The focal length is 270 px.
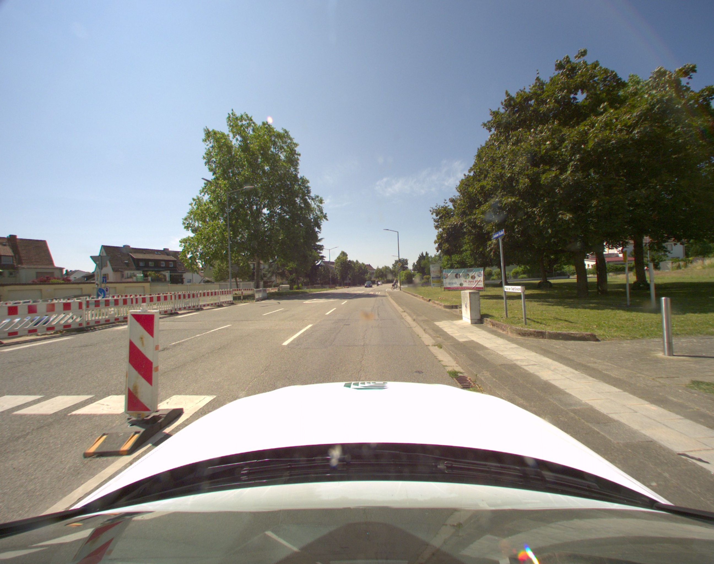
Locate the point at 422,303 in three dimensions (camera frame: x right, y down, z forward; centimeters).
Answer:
(357, 136, 1569)

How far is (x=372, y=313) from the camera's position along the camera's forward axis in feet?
41.4

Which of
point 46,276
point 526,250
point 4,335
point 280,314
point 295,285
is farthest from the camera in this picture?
point 295,285

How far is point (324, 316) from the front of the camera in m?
11.9

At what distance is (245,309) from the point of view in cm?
1586

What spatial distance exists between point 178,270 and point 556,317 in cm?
7715

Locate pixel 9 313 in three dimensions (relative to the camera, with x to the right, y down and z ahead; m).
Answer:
(-9.92, 0.92, 7.52)

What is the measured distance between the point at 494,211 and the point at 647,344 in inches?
264

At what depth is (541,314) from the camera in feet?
26.2

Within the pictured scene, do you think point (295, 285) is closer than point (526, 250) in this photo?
No

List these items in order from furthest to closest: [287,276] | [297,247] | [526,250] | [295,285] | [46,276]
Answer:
1. [287,276]
2. [295,285]
3. [46,276]
4. [297,247]
5. [526,250]

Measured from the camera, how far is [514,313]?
27.2 feet

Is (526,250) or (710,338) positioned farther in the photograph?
(526,250)

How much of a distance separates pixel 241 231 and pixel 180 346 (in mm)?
23600

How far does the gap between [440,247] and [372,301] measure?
615 cm

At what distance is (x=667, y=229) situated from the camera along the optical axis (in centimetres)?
1487

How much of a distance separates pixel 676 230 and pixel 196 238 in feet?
118

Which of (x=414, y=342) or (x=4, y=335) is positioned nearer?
(x=414, y=342)

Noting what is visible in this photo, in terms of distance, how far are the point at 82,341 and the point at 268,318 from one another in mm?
5538

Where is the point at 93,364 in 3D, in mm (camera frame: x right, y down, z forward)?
(-5270, 1620, 5243)

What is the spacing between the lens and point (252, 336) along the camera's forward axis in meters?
7.63

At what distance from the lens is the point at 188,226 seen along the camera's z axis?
30700 mm

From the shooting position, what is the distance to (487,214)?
10643 millimetres
